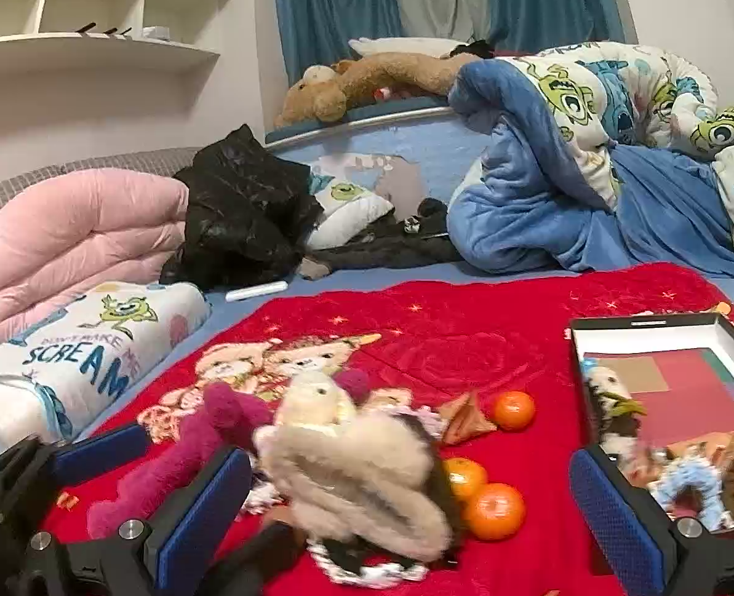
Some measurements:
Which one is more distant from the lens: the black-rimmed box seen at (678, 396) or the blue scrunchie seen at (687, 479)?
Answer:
black-rimmed box
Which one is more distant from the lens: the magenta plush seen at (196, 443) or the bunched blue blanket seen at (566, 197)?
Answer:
bunched blue blanket
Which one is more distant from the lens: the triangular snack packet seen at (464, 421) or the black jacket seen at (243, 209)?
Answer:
black jacket
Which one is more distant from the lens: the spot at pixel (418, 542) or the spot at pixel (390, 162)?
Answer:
spot at pixel (390, 162)
